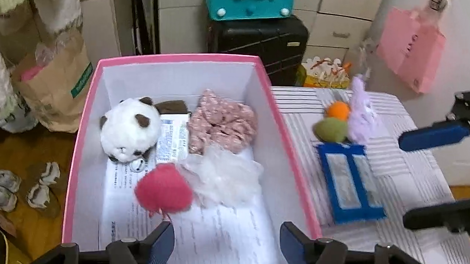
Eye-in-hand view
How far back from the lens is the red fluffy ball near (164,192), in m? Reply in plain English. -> In camera coordinates, the red fluffy ball near (164,192) has a depth of 0.291 meters.
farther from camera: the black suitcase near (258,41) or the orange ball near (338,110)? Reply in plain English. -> Comparing the black suitcase near (258,41) with the orange ball near (338,110), the object at greater depth is the black suitcase.
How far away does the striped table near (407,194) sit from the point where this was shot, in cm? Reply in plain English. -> The z-distance from the camera to the striped table near (407,194) is 36.5 centimeters.
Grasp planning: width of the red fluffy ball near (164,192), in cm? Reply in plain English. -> The estimated width of the red fluffy ball near (164,192) is 5.6 centimeters.
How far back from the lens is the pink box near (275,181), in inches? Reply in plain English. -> In camera coordinates, the pink box near (275,181) has a depth of 11.3 inches.
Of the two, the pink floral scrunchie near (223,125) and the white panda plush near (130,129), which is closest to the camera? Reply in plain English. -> The pink floral scrunchie near (223,125) and the white panda plush near (130,129) differ in depth, and the closer of them is the white panda plush.
